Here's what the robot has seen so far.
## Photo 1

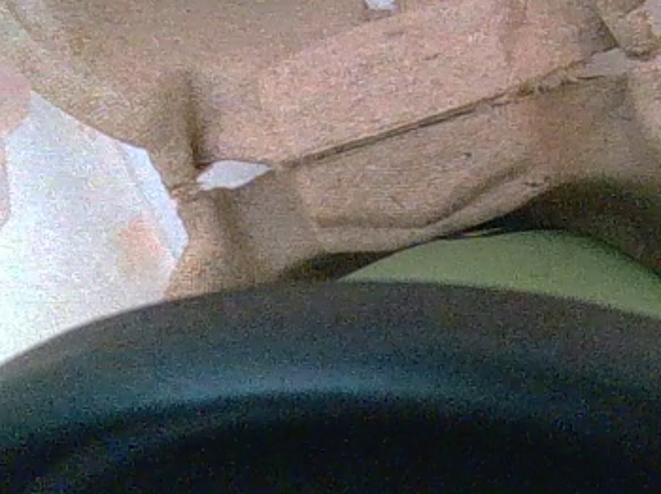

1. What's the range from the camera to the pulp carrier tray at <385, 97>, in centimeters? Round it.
10
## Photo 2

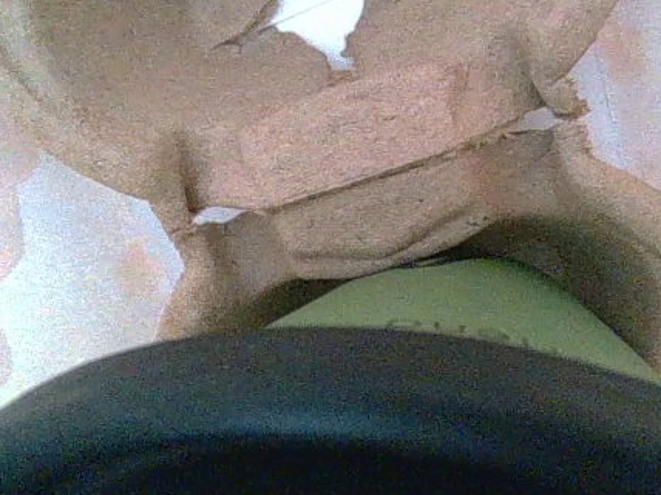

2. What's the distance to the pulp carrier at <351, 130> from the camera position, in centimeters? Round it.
9
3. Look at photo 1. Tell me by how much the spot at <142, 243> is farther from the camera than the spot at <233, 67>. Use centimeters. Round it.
3
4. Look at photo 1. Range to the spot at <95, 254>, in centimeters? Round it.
14
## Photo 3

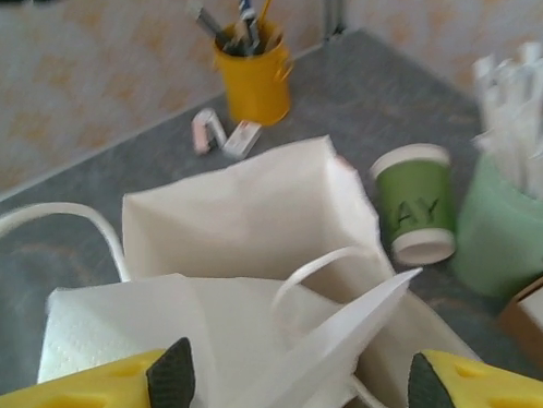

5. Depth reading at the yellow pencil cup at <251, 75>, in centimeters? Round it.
56
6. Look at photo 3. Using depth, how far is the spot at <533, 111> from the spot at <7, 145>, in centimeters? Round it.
66
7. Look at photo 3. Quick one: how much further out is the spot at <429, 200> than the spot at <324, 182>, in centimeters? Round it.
19
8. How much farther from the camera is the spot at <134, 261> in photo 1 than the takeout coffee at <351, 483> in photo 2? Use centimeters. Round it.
9
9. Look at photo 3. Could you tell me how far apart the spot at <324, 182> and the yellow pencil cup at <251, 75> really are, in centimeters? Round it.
35
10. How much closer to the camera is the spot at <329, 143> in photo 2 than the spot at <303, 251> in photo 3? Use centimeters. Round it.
18
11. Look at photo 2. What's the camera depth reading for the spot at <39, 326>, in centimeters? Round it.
16
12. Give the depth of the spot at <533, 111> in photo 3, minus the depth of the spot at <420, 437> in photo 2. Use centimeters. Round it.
24
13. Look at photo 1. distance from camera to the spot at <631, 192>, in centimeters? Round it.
10
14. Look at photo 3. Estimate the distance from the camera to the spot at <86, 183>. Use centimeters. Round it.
60
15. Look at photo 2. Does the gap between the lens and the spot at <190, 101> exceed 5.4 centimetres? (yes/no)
Yes.
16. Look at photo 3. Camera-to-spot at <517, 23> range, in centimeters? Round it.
50
